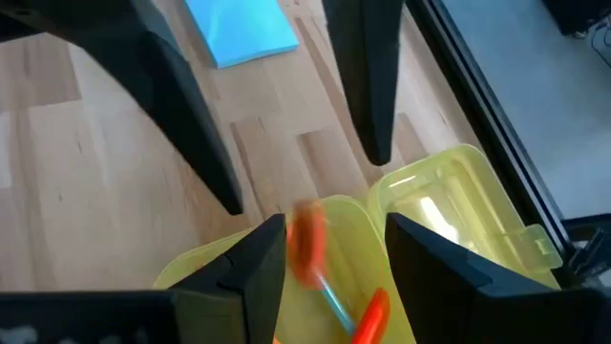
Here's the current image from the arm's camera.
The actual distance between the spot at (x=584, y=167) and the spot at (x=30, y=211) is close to 234.3 centimeters.
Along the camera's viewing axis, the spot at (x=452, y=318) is 6.5 centimeters out.
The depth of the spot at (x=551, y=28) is 208.7 centimeters.
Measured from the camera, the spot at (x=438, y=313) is 7.1 centimeters away.
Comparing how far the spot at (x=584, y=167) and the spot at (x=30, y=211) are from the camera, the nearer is the spot at (x=30, y=211).
